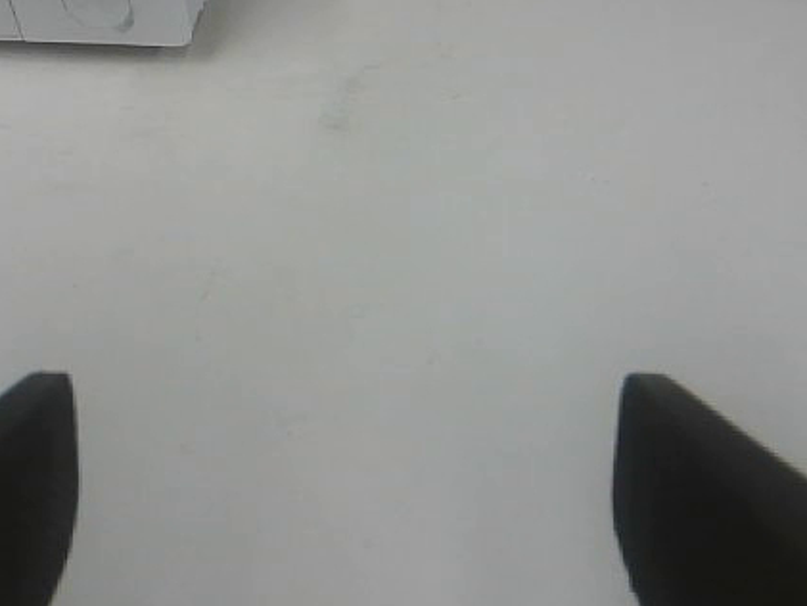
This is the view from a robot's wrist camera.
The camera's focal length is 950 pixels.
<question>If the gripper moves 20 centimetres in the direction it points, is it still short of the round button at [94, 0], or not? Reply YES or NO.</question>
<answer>YES</answer>
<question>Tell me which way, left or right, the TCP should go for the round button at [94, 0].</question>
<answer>left</answer>
